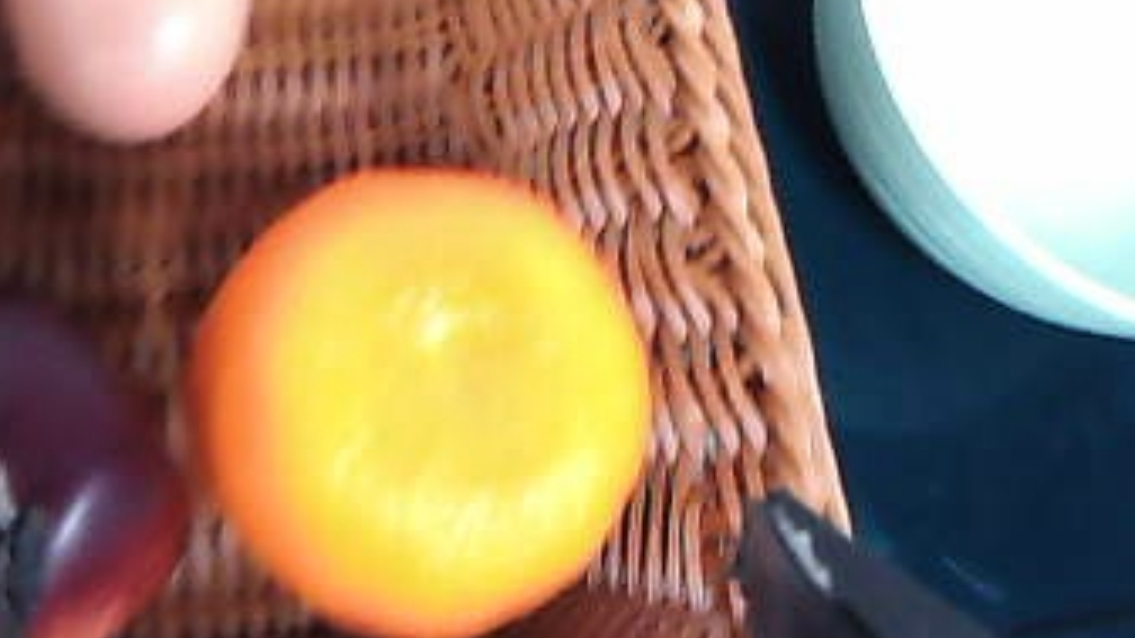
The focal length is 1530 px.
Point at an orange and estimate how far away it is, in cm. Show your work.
Location: (417, 366)
Edge pixels: (260, 239), (582, 561)
Apparent size = √((582 - 260)² + (561 - 239)²) = 455 px
Physical size ≈ 7.4 cm
Distance = focal length · physical size / apparent size = 1530 · 7.4 / 455 = 24.9 cm
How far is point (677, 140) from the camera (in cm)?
28.1
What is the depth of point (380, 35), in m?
0.323
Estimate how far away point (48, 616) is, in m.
0.219
